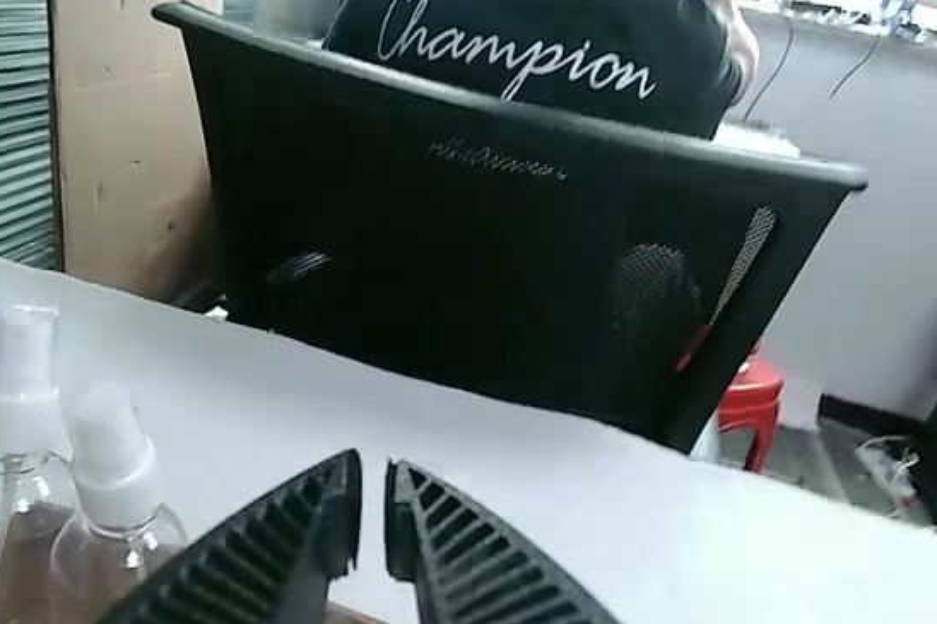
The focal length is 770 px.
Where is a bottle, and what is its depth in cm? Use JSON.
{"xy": [118, 541], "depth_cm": 21.8}
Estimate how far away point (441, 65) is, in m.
0.847
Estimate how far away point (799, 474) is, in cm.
178.3
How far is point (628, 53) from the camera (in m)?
0.818
